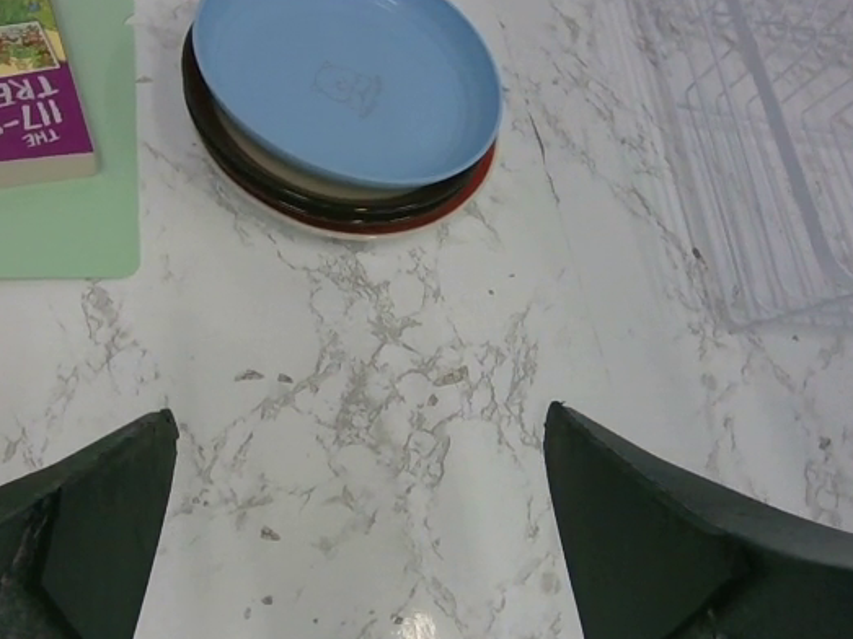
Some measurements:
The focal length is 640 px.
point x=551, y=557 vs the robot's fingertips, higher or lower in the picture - lower
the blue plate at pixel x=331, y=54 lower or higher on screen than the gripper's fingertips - higher
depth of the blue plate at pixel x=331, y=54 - 16.8 inches
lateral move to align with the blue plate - 0.8 inches to the left
